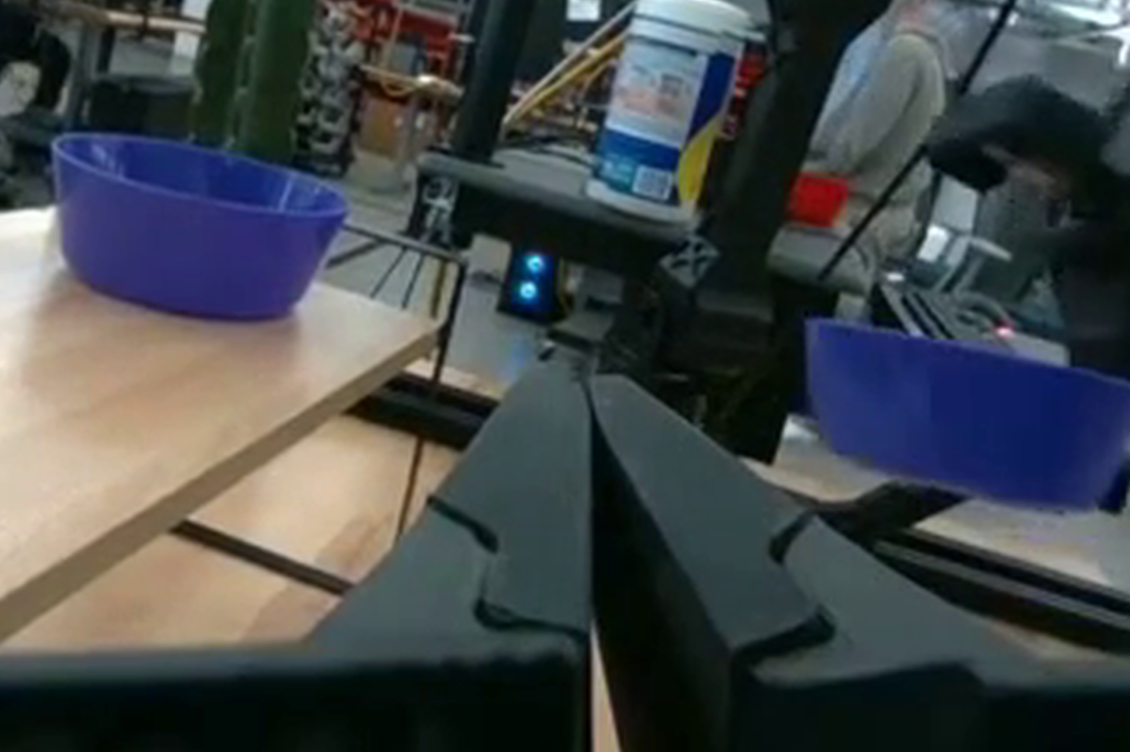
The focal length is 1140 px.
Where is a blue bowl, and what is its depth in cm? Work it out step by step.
Location: (197, 229)
Edge pixels: (56, 203), (324, 257)
Apparent size = √((324 − 56)² + (257 − 203)²) = 273 px
True size ≈ 10.7 cm
Depth = focal length × true size ÷ apparent size = 1140 × 10.7 ÷ 273 = 44.7 cm
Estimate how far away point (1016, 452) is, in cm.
36.3
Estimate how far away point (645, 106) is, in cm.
101.0
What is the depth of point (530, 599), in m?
0.063
